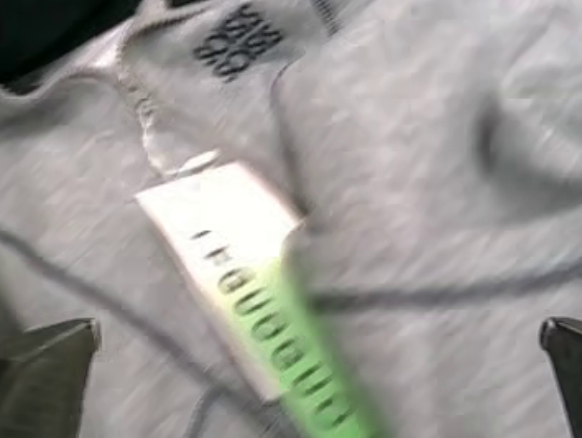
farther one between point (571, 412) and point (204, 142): point (204, 142)
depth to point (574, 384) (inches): 3.8
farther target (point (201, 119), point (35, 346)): point (201, 119)
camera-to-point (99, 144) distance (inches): 8.9
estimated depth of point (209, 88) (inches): 8.8
